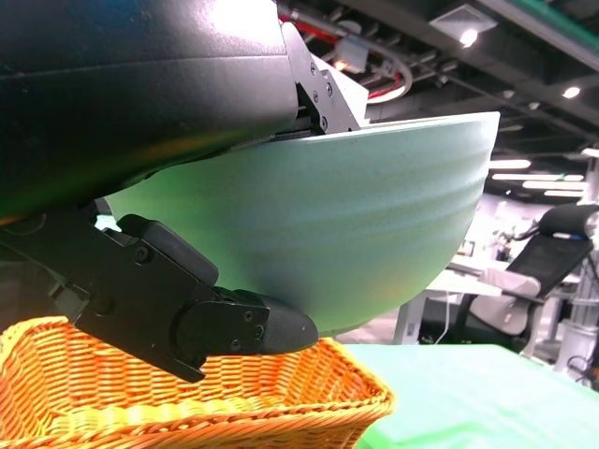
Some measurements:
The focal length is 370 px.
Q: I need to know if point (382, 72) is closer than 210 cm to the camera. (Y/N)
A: N
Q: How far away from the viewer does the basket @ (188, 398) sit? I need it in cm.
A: approx. 37.1 cm
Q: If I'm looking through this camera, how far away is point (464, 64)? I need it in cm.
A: approx. 381.2 cm
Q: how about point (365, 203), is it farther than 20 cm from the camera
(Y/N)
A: N
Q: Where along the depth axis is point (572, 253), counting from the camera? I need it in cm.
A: approx. 165.4 cm
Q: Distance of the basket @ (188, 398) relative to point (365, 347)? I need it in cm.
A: approx. 33.3 cm
